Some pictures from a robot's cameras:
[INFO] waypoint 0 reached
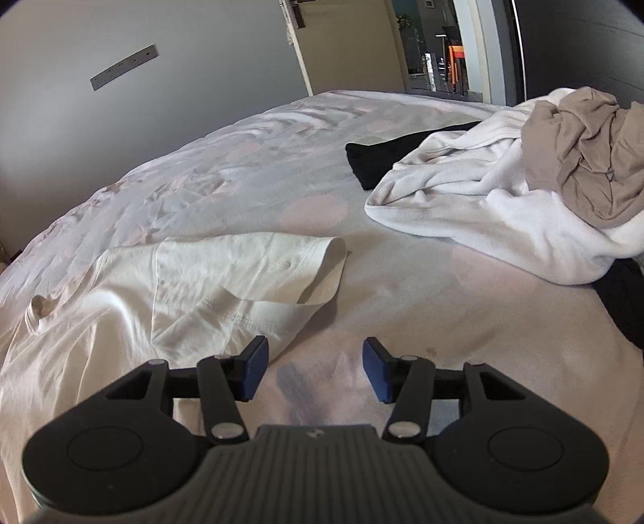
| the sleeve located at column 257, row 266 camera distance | 10.2 inches |
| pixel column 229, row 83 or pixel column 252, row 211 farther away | pixel column 229, row 83 |
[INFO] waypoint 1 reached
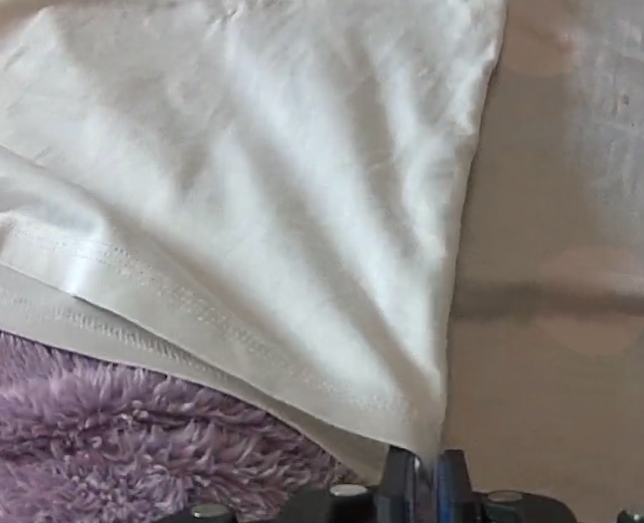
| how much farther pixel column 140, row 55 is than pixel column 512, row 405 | 2.2 inches |
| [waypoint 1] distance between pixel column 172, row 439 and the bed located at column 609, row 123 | 11.0 inches |
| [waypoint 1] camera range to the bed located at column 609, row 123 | 12.7 inches |
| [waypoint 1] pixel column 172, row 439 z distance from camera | 7.0 inches |
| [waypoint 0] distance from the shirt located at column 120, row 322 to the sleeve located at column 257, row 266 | 6.1 inches |
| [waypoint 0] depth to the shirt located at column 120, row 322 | 9.9 inches |
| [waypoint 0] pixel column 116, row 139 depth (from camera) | 53.6 inches |
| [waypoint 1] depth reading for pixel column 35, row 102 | 12.0 inches |
